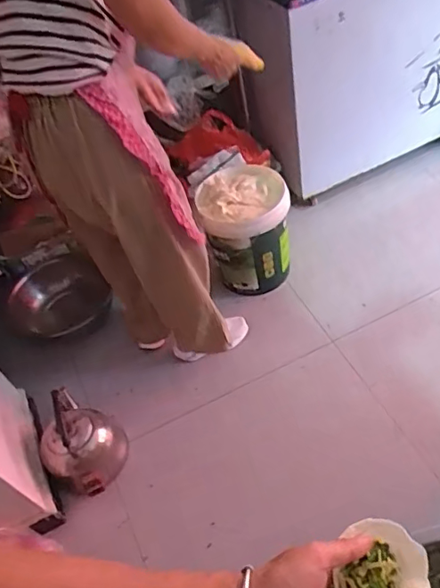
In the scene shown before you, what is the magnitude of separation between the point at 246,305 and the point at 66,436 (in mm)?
739

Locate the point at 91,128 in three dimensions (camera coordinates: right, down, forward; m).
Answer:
(-0.229, -0.296, 1.025)

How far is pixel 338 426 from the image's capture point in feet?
5.059

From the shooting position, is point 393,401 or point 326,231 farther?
point 326,231

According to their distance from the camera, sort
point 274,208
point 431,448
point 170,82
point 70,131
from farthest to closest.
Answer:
point 170,82 > point 274,208 > point 431,448 > point 70,131

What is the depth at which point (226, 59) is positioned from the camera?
114.5 centimetres

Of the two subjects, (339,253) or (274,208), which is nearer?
(274,208)

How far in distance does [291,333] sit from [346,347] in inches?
7.53

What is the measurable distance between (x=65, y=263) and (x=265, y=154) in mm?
829

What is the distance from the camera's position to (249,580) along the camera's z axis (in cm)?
37.7

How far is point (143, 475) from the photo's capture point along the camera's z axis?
4.973 feet

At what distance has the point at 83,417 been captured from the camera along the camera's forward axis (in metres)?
1.481

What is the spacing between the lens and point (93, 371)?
1911 mm

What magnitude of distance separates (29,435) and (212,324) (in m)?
0.598

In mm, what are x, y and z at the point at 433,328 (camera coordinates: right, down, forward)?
(708, 114, 1668)

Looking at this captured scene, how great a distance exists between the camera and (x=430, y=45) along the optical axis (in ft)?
5.854

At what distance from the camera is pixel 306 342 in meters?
1.708

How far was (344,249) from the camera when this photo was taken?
1955mm

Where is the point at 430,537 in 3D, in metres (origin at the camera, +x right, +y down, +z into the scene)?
(0.203, 0.234, 0.464)

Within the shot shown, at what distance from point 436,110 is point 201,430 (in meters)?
1.481

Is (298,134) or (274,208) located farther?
(298,134)

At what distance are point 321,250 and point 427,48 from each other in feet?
2.456

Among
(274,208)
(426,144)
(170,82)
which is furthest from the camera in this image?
(426,144)
